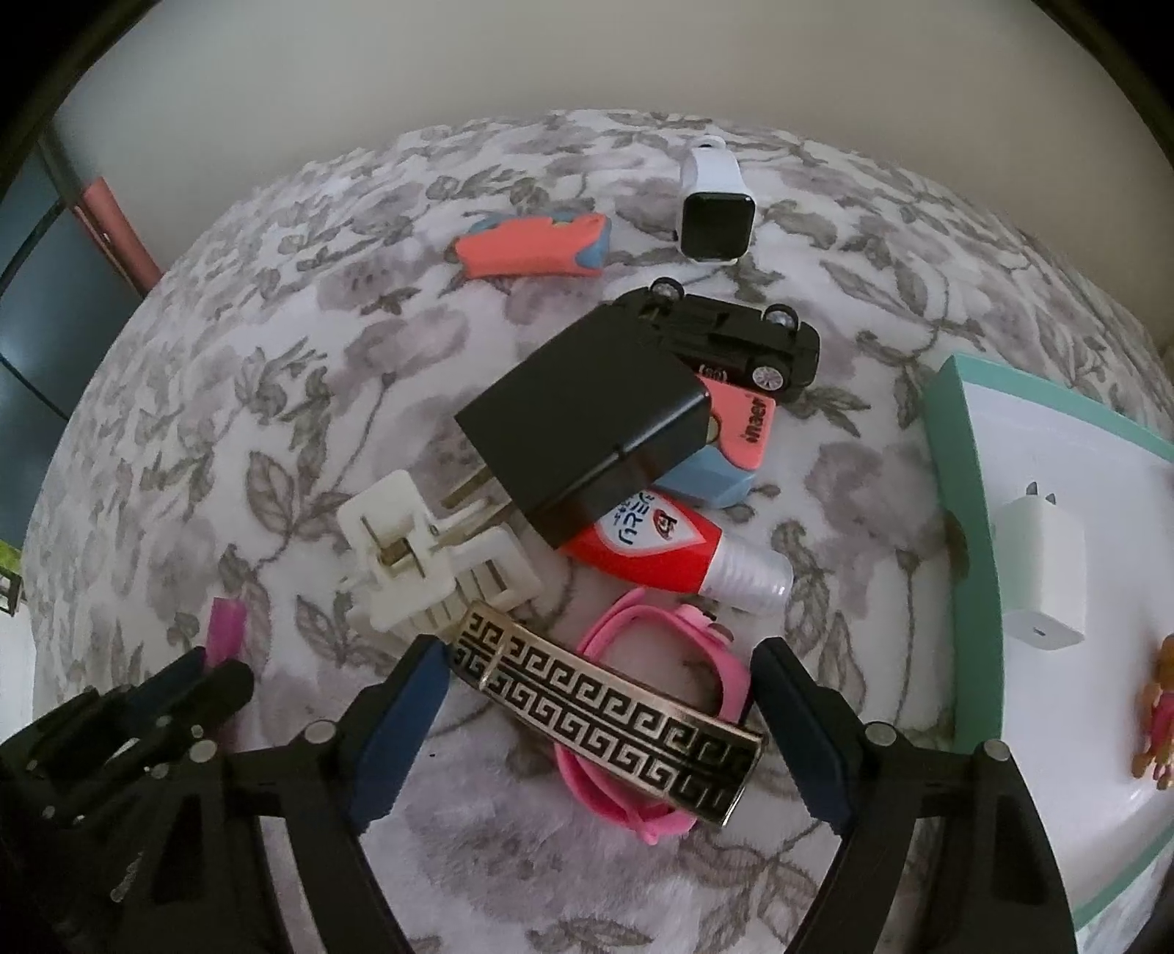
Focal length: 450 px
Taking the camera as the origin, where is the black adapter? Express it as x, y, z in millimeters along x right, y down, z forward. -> (1, -23, 99)
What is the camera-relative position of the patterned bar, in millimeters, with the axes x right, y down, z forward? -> (18, 50, 83)
